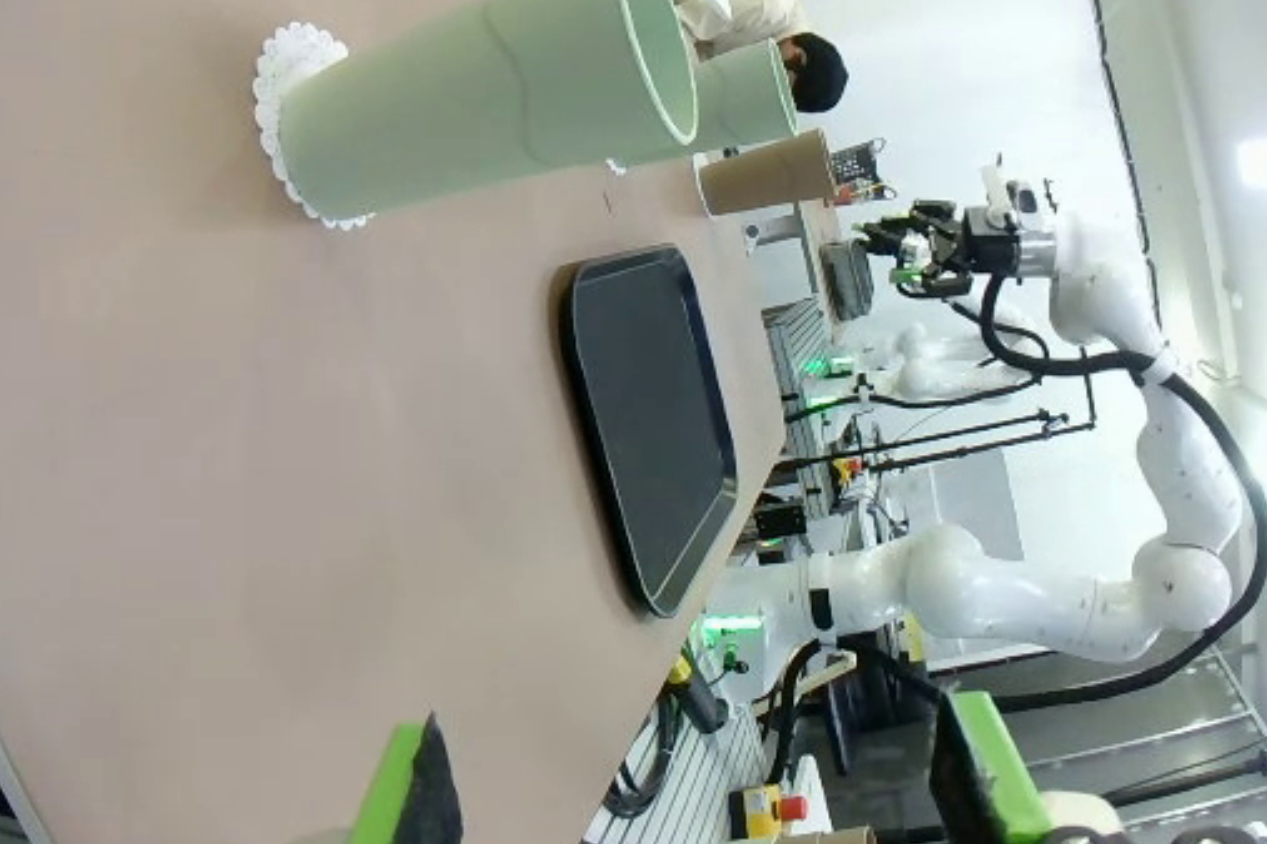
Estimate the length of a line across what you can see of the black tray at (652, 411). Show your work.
Real size ~ 27.7 cm
Edge pixels: (614, 258), (692, 579)
Size in pixels = sqrt((692 - 614)**2 + (579 - 258)**2) = 330 px
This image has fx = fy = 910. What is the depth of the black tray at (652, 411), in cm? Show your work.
Distance = focal length * real size / size in pixels = 910 * 27.7 / 330 = 76.4 cm
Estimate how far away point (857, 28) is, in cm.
332.2
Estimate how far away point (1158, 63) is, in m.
3.645
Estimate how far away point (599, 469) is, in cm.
62.2
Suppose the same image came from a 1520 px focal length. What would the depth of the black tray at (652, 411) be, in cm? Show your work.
Distance = focal length * real size / size in pixels = 1520 * 27.7 / 330 = 127.6 cm
